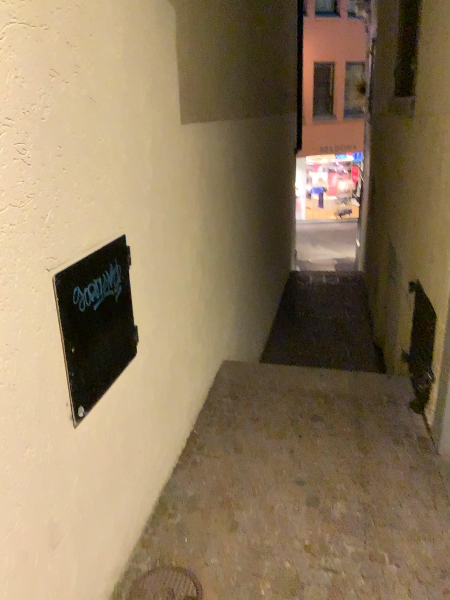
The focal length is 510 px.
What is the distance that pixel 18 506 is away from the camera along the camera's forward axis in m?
1.38

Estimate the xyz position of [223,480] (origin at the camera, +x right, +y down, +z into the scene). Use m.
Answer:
(-0.01, 0.90, 2.54)

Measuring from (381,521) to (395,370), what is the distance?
1.56 meters

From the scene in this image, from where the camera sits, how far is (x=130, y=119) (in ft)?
6.40

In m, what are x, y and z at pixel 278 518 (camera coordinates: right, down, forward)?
(0.24, 0.98, 2.29)

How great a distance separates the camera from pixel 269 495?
96.0 inches

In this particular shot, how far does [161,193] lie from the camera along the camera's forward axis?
92.5 inches

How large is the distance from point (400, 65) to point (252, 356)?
2947 mm

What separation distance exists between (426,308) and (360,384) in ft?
2.27

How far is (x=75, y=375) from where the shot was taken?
1.64 meters

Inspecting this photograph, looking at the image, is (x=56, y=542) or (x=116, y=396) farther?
(x=116, y=396)

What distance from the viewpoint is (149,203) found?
2.19 m

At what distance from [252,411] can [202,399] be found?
0.33m

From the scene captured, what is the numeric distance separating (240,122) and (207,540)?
334 centimetres

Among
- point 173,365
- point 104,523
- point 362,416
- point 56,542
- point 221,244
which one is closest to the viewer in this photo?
point 56,542

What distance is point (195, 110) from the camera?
2.92m

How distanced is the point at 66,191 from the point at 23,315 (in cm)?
40

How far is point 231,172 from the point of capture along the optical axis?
4.05 m

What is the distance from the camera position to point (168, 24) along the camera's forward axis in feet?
7.88

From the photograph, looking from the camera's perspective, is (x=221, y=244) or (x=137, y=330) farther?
(x=221, y=244)

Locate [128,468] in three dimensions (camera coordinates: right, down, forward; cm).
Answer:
(-40, 70, 214)

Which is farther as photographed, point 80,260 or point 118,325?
point 118,325

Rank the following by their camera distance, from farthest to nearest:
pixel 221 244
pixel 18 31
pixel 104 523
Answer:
pixel 221 244 → pixel 104 523 → pixel 18 31
